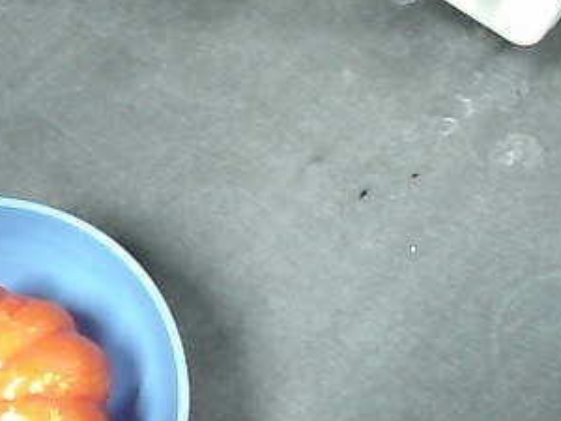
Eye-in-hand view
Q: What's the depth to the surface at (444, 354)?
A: 32.9 centimetres
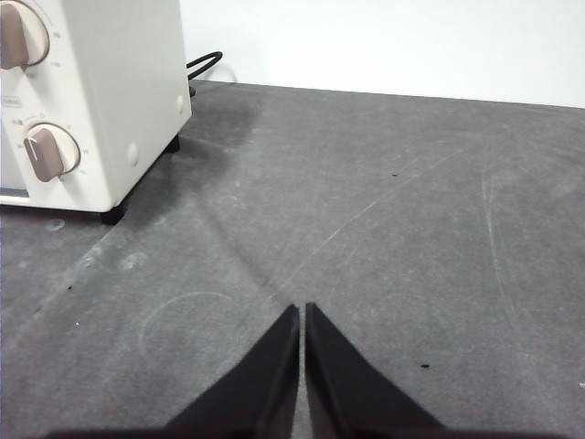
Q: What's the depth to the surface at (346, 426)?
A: 6.6 centimetres
